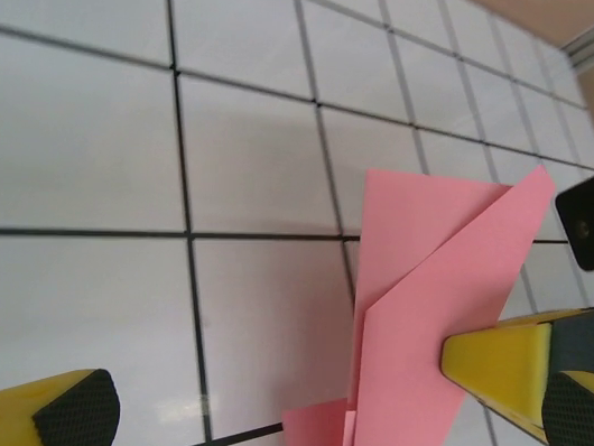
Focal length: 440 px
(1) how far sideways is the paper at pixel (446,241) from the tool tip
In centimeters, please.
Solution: right by 4.8
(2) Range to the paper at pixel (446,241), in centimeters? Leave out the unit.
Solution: 17.9
